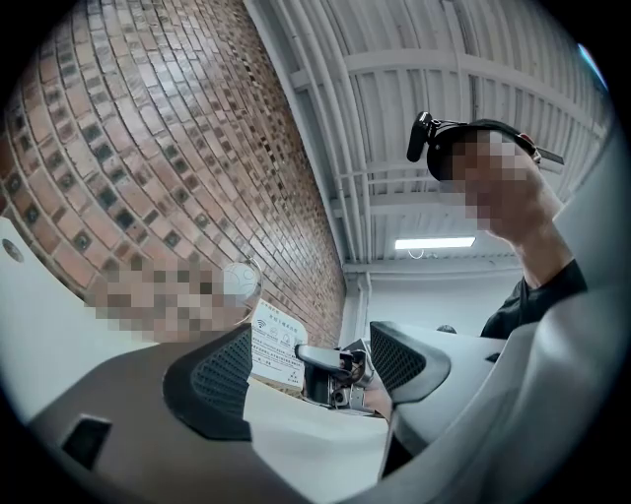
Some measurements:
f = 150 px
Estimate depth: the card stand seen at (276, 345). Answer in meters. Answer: The camera is 0.201m from the card stand seen at (276, 345).
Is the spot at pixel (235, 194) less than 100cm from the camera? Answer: yes
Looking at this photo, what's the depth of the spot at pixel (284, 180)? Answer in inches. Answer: I'd say 37.8in.
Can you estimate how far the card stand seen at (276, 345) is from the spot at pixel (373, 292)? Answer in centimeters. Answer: approx 313.8cm
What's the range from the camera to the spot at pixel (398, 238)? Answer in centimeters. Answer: Looks like 189.5cm.
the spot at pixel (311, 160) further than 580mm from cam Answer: yes
